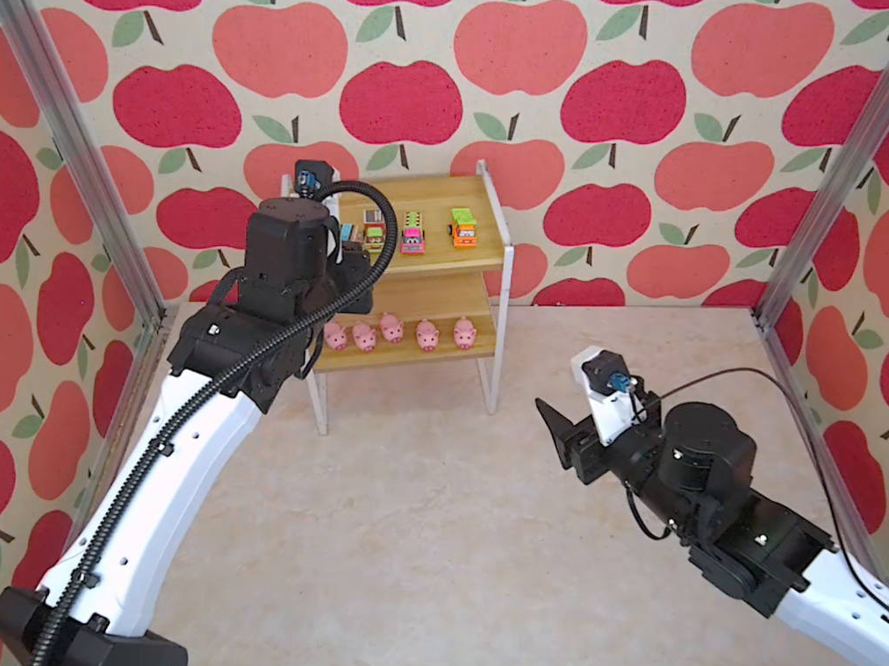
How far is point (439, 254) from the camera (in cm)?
84.2
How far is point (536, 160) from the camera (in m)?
1.038
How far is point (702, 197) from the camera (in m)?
1.090
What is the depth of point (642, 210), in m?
1.115
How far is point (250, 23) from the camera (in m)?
0.880
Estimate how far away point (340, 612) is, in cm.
87.0
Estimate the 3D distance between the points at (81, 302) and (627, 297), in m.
0.997
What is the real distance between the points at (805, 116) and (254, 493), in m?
1.019
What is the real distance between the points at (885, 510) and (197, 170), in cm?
118.4
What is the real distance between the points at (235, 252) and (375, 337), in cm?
37.5
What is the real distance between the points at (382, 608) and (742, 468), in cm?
54.2
